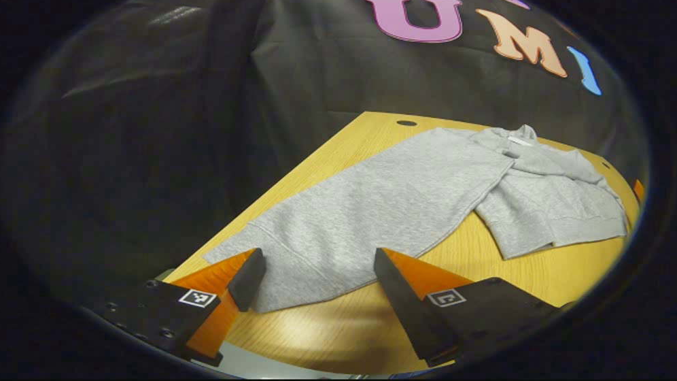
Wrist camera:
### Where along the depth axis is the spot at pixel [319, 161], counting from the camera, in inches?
13.1 in

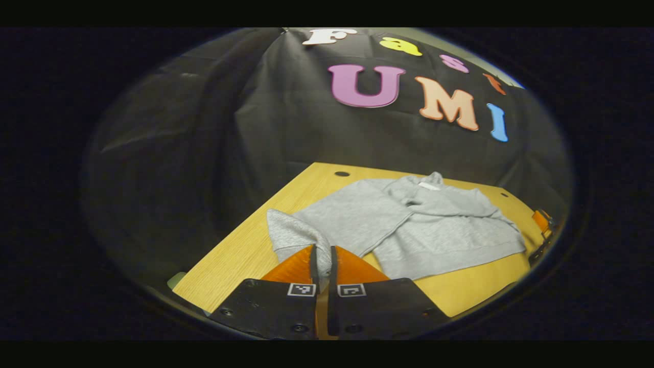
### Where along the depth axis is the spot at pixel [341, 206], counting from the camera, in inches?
13.1 in

